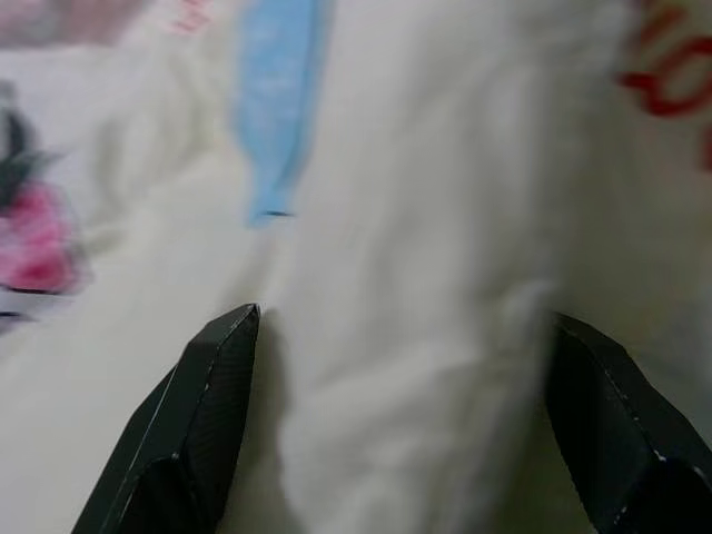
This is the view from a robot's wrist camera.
Looking through the camera, the point at column 474, row 145 is about 0.079 m away.
Measured from the camera, the point at column 286, row 303 sits behind the point at column 129, row 513 by 0.036 m.
The point at column 629, row 372 is at a depth of 0.077 m.
From where the picture was taken, the point at column 229, row 359 is about 0.090 m away.
The point at column 470, row 435 sits 0.071 m from the camera.
